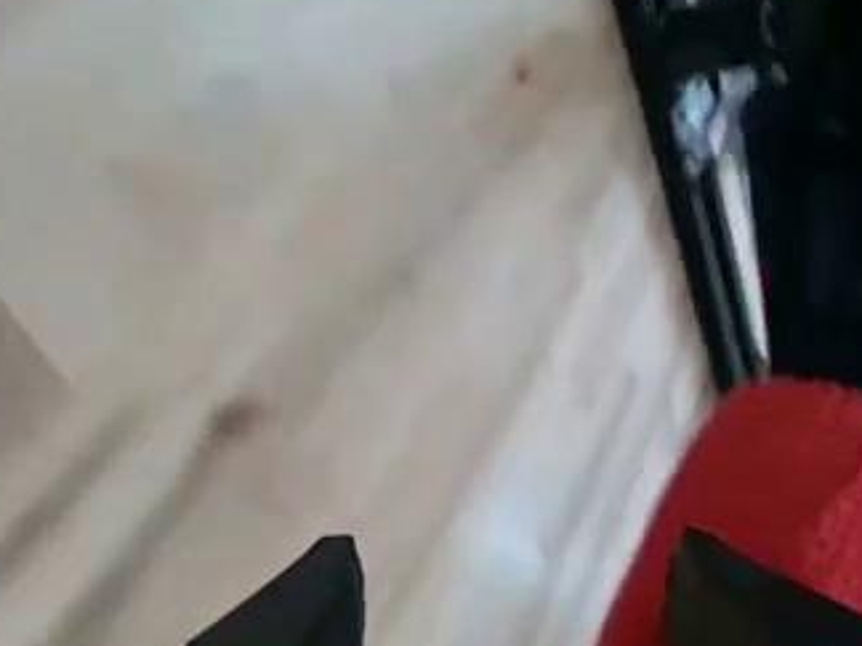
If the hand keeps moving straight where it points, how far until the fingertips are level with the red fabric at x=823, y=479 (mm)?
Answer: Something like 12 millimeters.
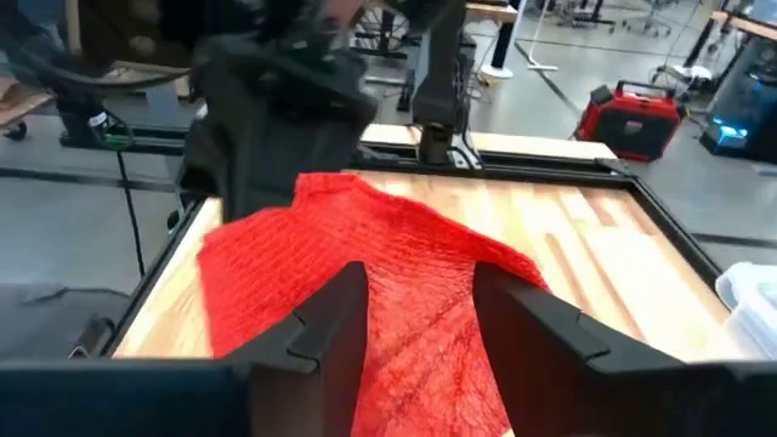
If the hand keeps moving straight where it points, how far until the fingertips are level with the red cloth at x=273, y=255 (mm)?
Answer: Something like 11 millimeters.
